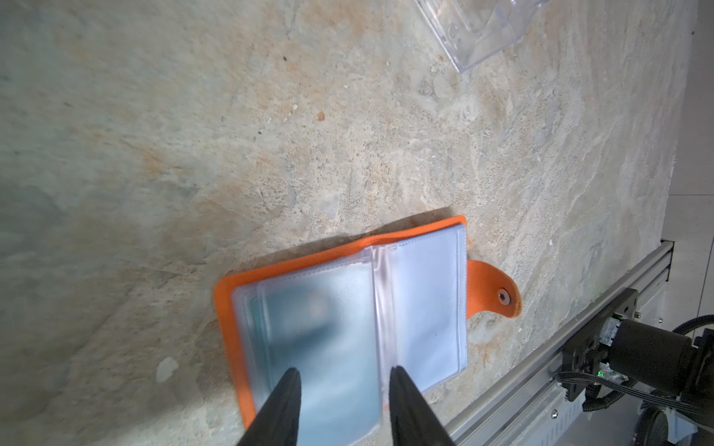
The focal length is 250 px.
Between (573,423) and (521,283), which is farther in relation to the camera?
(573,423)

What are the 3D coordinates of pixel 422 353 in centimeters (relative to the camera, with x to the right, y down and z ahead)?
(4.8, 6.7, 15.4)

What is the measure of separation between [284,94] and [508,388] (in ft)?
0.953

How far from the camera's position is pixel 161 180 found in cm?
9.0

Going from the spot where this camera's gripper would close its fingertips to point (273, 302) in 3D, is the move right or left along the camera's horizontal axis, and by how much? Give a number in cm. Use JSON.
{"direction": "left", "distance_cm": 2.9}

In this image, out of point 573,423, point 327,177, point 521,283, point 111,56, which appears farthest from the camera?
point 573,423

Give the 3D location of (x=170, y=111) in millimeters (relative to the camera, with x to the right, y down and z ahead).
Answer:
(-62, -42, 89)

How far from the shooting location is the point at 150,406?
0.321ft

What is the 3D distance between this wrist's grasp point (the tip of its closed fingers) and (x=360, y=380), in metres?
0.038

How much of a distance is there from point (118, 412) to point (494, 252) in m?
0.235

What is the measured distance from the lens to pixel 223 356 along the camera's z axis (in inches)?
4.26

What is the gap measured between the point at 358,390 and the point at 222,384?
6.4cm

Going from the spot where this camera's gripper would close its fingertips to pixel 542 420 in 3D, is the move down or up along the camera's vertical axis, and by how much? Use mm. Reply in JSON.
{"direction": "down", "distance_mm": 136}

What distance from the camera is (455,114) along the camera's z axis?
0.156 meters

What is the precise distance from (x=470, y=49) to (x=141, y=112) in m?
0.177

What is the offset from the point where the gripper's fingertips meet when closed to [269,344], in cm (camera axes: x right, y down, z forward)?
(-3.1, -0.9, 1.1)

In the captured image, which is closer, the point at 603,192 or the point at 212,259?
the point at 212,259

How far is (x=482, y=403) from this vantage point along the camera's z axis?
0.716 ft

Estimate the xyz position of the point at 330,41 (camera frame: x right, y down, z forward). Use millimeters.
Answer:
(-7, -83, 112)

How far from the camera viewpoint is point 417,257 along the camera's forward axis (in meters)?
0.141

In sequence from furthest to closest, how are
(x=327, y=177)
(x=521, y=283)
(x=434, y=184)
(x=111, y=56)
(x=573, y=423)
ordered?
(x=573, y=423) → (x=521, y=283) → (x=434, y=184) → (x=327, y=177) → (x=111, y=56)

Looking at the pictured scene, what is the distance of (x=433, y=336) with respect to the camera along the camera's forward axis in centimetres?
15.6

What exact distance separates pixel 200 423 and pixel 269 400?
0.193 ft

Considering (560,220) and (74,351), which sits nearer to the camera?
(74,351)

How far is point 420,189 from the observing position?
0.494ft

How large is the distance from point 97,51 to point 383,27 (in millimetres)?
115

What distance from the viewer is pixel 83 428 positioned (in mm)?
89
